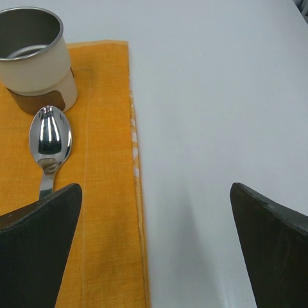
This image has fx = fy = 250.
(1) How far is the cup at (28, 58) beyond where the jaws currently end, along the gripper axis (centimeters)?
Solution: 11.7 cm
(2) How far left or right of the fingertips is the cup at (28, 58) (centimeters)?
Solution: left: 10.8 cm
